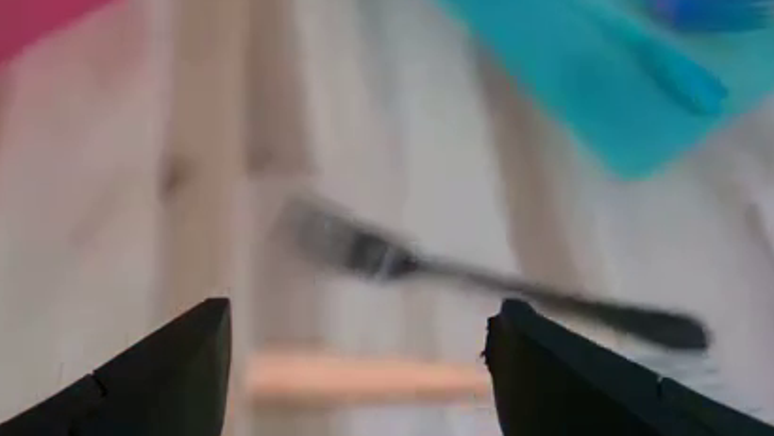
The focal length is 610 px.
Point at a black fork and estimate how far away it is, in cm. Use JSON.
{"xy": [484, 280], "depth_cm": 29.2}
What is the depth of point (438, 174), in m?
0.317
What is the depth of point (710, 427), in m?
0.061
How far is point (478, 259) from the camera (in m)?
0.296
